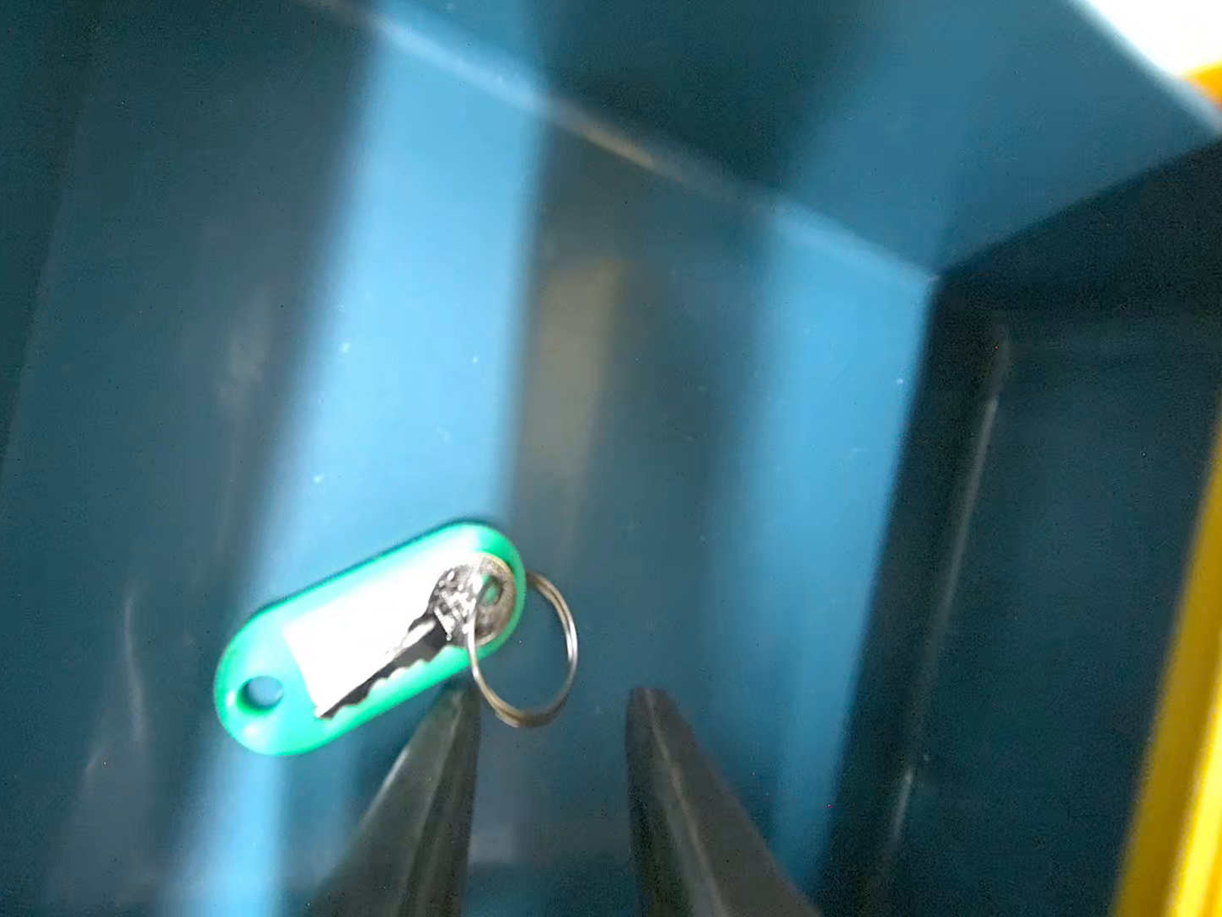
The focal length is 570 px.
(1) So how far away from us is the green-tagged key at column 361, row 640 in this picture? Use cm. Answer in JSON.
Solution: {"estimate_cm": 8.6}
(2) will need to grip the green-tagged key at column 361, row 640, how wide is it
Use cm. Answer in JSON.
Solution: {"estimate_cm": 2.1}
